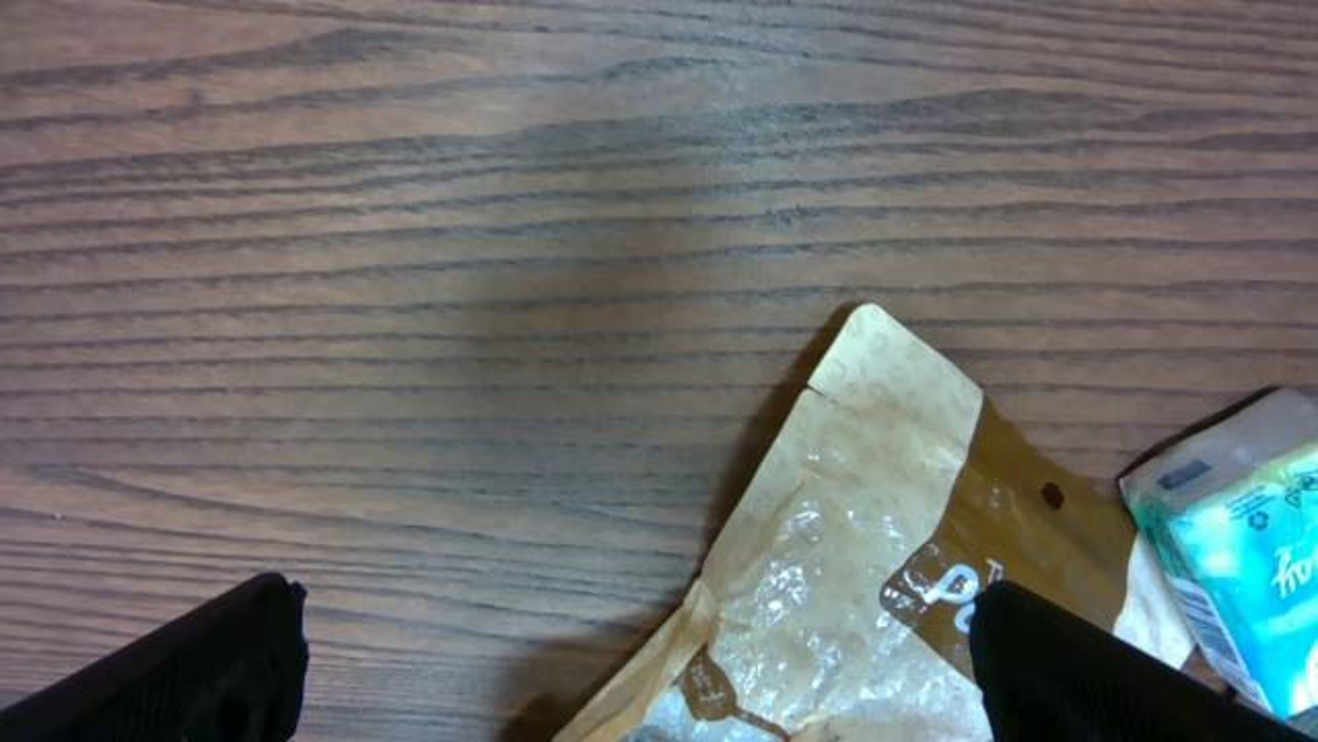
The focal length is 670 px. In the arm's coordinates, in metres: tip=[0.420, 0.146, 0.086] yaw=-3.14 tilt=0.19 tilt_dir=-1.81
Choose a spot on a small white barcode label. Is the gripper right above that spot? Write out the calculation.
Small white barcode label: at (1197, 604)
Going straight down, the gripper lands at: (639, 415)
Gap right in the image ≈ 0.151 m
Gap up in the image ≈ -0.048 m
Image right, in the arm's axes = (cos(yaw), sin(yaw)) = (cos(-3.14), sin(-3.14)) = (-1.000, -0.002)
Image up, in the arm's axes = (-sin(yaw), cos(yaw)) = (0.002, -1.000)
Move = gap right × image right + gap up × image up = 0.151 × (-1.000, -0.002) + (-0.048) × (0.002, -1.000) = (-0.151, 0.048) m
Target = tip + move = (0.420, 0.146) + (-0.151, 0.048) = (0.269, 0.194) m
Length of the move = √((-0.151)² + 0.048²) = 0.158 m
Lined up (within 0.02 m)? 0.158 ≥ 0.02, so no
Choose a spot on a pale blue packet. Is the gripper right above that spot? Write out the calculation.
Pale blue packet: at (1220, 495)
Going straight down, the gripper lands at: (639, 415)
Gap right in the image ≈ 0.144 m
Gap up in the image ≈ -0.012 m
Image right, in the arm's axes = (cos(yaw), sin(yaw)) = (cos(-3.14), sin(-3.14)) = (-1.000, -0.002)
Image up, in the arm's axes = (-sin(yaw), cos(yaw)) = (0.002, -1.000)
Move = gap right × image right + gap up × image up = 0.144 × (-1.000, -0.002) + (-0.012) × (0.002, -1.000) = (-0.144, 0.012) m
Target = tip + move = (0.420, 0.146) + (-0.144, 0.012) = (0.276, 0.158) m
Length of the move = √((-0.144)² + 0.012²) = 0.144 m
Lined up (within 0.02 m)? 0.144 ≥ 0.02, so no
